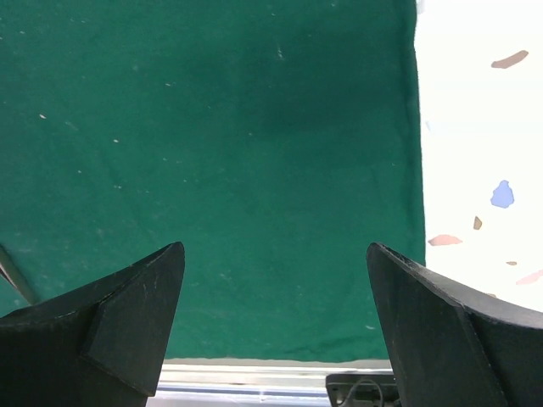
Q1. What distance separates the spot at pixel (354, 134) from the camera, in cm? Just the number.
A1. 17.4

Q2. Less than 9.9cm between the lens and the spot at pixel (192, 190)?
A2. no

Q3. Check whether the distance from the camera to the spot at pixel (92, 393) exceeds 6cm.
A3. yes

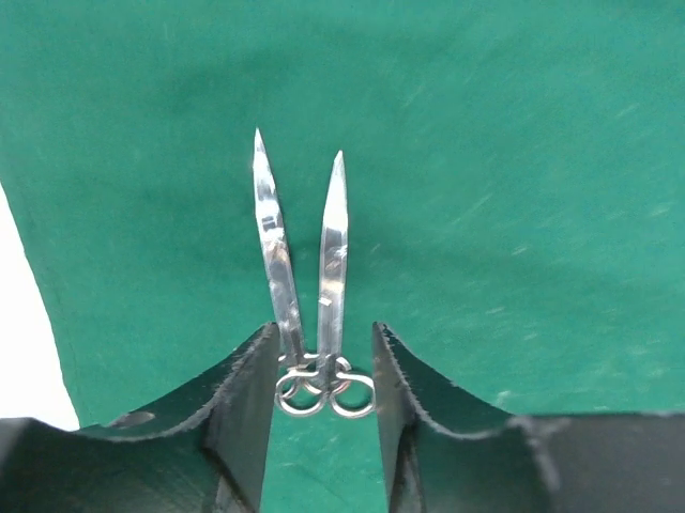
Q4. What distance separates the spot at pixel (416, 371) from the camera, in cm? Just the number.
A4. 9.8

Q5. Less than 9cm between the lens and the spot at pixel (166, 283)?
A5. no

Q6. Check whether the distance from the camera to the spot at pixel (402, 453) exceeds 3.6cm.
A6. yes

